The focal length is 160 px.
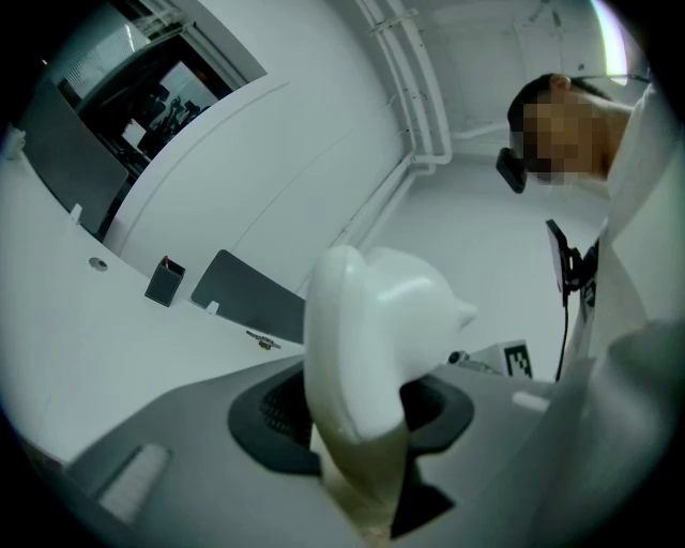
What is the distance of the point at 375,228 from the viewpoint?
133.1 centimetres

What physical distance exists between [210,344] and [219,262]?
28.0cm

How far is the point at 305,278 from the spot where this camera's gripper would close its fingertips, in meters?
1.032

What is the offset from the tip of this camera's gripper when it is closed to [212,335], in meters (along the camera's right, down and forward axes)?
(-0.448, 0.154, 0.314)

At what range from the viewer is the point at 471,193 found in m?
1.253

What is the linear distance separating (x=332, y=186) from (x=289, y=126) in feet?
1.457

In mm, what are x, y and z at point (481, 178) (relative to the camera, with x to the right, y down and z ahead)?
(1447, -1018, 1282)

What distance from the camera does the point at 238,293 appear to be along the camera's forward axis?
571 mm

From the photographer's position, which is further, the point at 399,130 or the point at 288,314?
the point at 399,130

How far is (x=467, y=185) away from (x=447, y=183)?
0.205 m

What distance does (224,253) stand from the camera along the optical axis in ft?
1.631

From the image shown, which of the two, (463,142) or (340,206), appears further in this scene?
(463,142)

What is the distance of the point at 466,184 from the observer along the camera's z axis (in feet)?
4.359

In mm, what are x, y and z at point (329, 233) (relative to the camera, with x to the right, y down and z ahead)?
(-118, -274, 1108)

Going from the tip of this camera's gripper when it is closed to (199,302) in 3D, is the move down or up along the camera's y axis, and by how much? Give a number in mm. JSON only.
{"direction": "down", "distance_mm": 56}

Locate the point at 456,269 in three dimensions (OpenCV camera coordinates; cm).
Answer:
(78.0, -2.6, 101.3)

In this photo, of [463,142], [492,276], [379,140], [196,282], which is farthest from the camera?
[463,142]

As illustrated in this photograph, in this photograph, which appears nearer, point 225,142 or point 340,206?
point 225,142

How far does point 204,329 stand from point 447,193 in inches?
79.71

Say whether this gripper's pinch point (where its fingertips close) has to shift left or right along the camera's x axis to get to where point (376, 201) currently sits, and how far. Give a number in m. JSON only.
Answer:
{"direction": "right", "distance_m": 0.234}

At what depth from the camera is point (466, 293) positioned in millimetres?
907

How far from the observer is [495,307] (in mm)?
784

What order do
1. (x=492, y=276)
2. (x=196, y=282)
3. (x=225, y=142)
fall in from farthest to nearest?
(x=492, y=276) → (x=196, y=282) → (x=225, y=142)

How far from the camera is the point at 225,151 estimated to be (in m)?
0.519

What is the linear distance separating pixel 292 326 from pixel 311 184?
2.700 ft

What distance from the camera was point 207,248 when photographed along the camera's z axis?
2.035ft

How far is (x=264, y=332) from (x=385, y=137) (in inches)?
66.71
